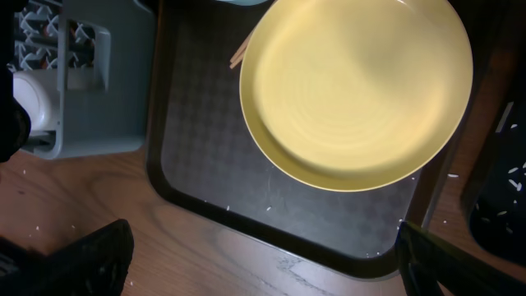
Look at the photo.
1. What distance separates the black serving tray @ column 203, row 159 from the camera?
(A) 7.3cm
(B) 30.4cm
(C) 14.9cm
B
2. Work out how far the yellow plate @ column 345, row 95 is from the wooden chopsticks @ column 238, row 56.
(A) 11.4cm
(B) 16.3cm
A
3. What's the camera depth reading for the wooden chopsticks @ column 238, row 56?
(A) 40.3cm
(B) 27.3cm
B
